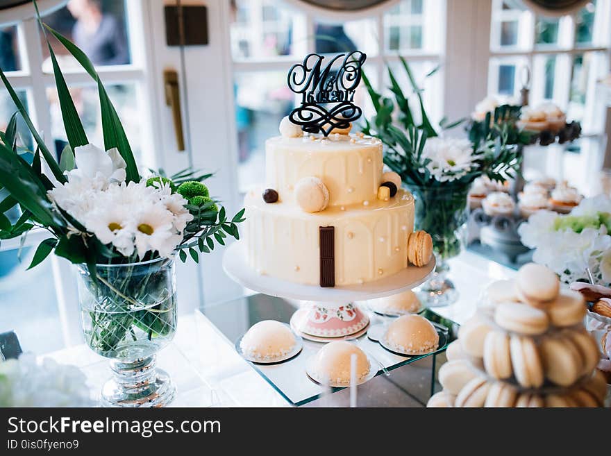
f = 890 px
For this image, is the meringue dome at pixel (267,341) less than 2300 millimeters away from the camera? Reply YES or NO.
YES.
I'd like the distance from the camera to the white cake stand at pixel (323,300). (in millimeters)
1113 millimeters.
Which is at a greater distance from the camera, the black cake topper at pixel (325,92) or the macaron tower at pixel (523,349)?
The black cake topper.
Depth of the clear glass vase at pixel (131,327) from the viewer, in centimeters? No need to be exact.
106 centimeters.
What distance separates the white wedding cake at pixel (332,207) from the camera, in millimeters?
1153 millimeters.
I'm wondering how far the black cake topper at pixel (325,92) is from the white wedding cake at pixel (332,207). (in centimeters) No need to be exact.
16 centimeters.
